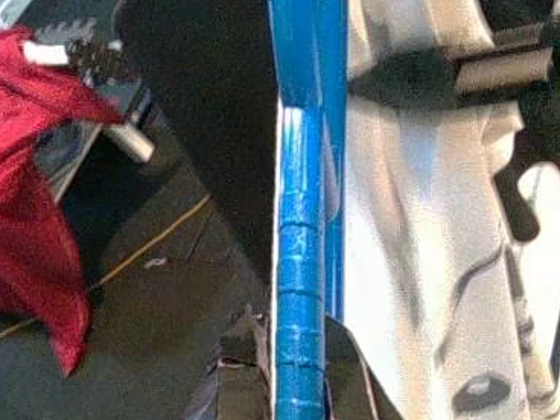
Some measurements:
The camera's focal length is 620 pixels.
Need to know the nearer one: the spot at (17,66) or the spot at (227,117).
The spot at (227,117).
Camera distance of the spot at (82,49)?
1137 millimetres.
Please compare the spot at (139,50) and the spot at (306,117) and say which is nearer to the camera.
The spot at (306,117).
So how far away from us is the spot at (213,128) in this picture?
421 millimetres.
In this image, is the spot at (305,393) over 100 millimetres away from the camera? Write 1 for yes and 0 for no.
0
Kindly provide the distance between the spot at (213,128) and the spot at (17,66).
921 millimetres.
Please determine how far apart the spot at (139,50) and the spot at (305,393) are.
344 millimetres.
